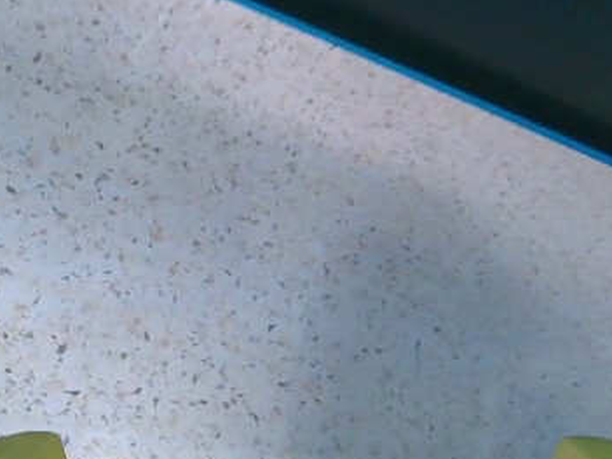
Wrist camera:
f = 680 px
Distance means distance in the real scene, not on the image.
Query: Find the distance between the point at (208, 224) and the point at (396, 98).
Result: I get 16.8 cm.
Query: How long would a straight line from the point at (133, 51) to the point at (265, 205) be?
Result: Best guess: 9.7 cm.
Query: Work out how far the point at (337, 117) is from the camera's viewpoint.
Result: About 38.2 cm.
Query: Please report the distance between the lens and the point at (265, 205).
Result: 33.0 cm, roughly.
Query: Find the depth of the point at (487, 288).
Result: Looks like 39.7 cm.
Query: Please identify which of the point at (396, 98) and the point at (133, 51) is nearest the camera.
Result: The point at (133, 51) is closer.
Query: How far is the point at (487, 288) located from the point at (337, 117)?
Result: 13.2 cm or so.
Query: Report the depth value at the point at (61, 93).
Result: 29.1 cm from the camera.
